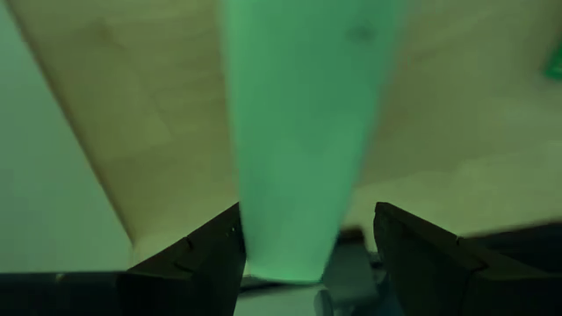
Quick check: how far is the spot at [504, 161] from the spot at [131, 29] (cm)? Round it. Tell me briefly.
roughly 15 cm

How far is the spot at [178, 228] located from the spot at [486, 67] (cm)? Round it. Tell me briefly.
That's roughly 15 cm.

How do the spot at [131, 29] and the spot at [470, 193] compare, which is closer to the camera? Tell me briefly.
The spot at [131, 29] is the nearer one.

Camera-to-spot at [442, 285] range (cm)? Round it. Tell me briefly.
It's about 7 cm away.

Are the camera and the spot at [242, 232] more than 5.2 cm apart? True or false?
true

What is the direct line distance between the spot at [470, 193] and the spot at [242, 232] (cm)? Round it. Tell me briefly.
That's roughly 10 cm.

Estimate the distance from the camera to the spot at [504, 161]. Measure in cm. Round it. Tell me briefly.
Around 11 cm.

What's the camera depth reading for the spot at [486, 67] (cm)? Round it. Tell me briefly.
Around 10 cm.

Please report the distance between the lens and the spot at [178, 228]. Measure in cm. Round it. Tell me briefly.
15 cm or so.

